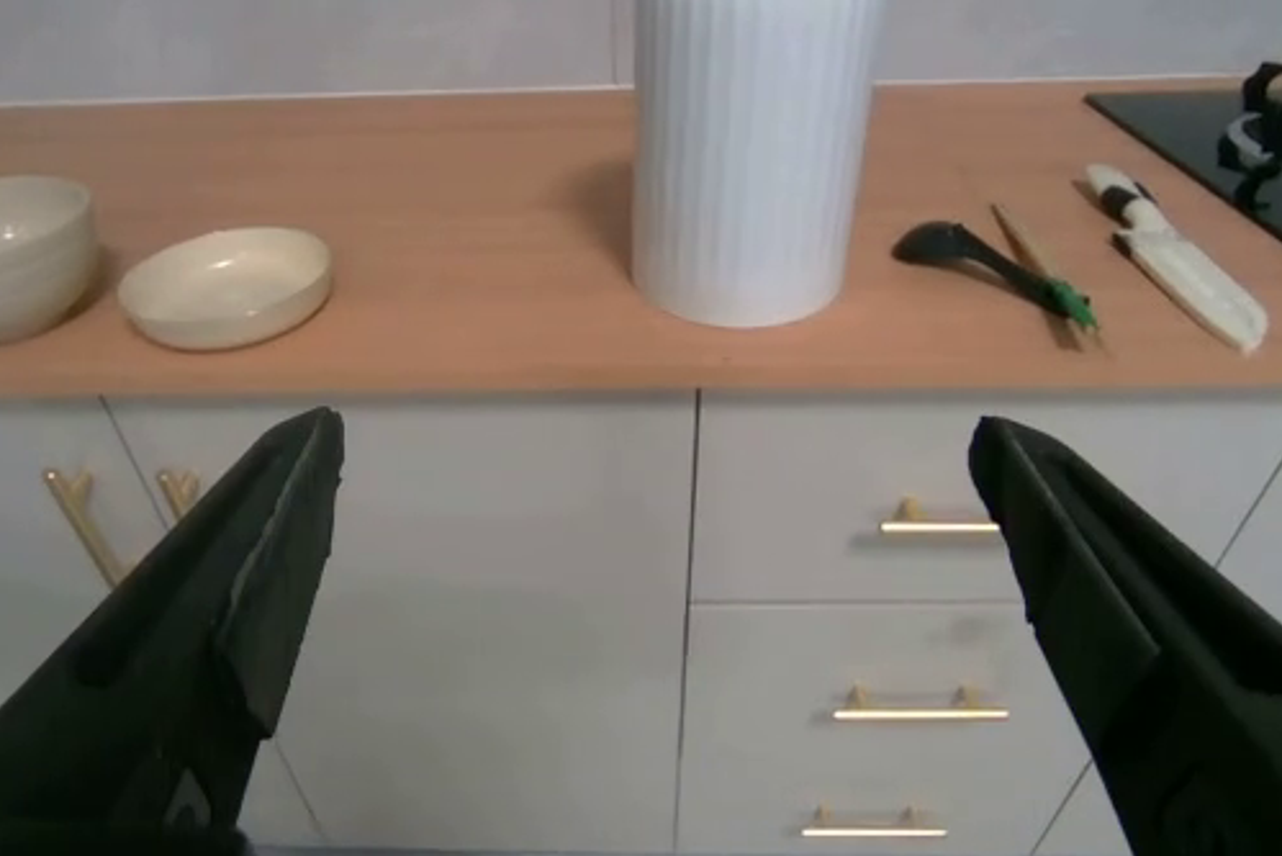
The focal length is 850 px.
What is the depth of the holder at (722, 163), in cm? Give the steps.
True span ≈ 12.2 cm
Edges: (635, 163), (861, 163)
Span in pixels = 861 - 635 = 226 px
Distance from the camera = focal length × true span / span in pixels = 850 × 12.2 / 226 = 45.9 cm
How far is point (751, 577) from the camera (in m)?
0.599
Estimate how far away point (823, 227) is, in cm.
46.5
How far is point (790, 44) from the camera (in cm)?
39.7
